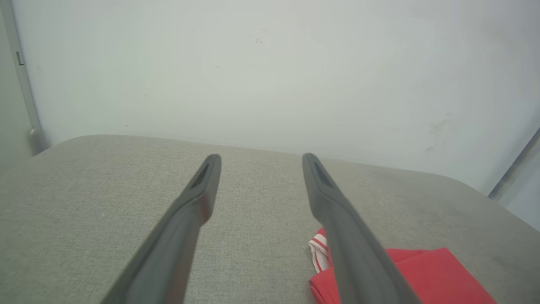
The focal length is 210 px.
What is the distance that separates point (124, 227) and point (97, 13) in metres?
0.594

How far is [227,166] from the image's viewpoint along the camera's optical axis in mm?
415

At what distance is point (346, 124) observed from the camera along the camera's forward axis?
2.421ft

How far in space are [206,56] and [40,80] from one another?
50.4 centimetres

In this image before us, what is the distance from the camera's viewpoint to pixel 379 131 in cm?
76.5

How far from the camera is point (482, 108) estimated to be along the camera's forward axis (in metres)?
0.777

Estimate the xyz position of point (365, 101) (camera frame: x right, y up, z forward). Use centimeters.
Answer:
(32.6, 14.3, 70.9)

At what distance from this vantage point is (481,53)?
2.237ft

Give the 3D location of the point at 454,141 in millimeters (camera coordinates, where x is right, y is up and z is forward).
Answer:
(754, 8, 827)

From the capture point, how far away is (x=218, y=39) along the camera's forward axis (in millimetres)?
582

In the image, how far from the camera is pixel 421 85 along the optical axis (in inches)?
27.81

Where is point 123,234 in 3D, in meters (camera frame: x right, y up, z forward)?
(-0.172, -0.106, 0.237)

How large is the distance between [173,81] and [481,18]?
1002 millimetres

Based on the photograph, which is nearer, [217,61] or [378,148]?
[217,61]

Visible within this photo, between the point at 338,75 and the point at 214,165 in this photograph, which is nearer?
the point at 214,165

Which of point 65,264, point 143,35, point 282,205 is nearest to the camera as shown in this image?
point 65,264

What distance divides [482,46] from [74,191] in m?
1.148

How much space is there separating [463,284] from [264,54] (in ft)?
2.073

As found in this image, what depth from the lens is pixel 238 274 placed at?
0.223 metres

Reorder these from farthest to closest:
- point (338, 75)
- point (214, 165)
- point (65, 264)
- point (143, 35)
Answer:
point (338, 75) > point (143, 35) > point (65, 264) > point (214, 165)

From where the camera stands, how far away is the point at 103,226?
0.791 feet

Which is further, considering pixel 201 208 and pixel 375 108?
pixel 375 108

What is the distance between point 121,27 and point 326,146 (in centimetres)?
72.5
